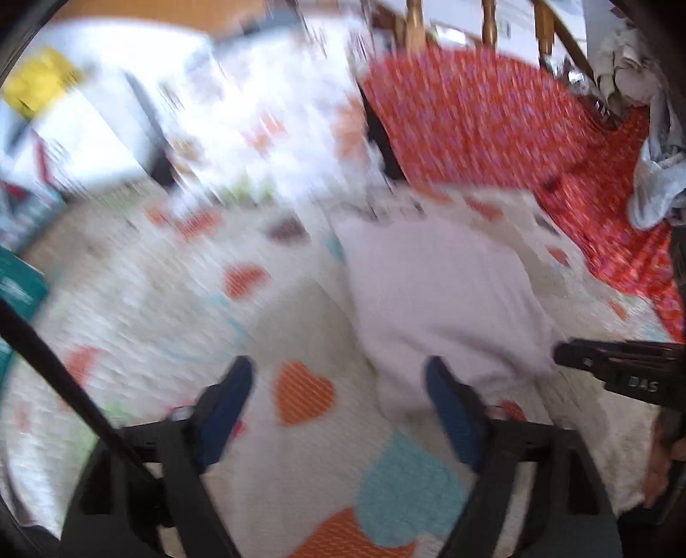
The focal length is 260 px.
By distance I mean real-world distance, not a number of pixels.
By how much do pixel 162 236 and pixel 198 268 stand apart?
133 millimetres

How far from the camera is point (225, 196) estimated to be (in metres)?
0.434

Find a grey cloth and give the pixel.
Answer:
(656, 180)

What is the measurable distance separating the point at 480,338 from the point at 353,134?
40.5 cm

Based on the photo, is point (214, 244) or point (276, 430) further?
point (214, 244)

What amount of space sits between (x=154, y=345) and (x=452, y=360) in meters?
0.291

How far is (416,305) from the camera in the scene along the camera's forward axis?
0.716 feet

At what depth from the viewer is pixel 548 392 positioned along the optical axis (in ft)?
0.625

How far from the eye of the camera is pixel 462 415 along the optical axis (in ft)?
0.237

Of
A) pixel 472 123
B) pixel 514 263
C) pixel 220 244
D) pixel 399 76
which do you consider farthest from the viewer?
pixel 472 123

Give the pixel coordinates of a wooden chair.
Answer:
(489, 21)

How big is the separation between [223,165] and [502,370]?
20.17 inches

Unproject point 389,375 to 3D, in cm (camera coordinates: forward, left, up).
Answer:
(18.4, -3.7, -6.4)

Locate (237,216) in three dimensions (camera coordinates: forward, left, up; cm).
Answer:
(42.1, 17.6, 12.4)

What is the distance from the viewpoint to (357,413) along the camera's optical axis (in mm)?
193

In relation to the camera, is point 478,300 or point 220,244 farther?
point 220,244

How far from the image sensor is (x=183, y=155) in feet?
1.351

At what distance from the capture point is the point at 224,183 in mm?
425

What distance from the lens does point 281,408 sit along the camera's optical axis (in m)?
0.194
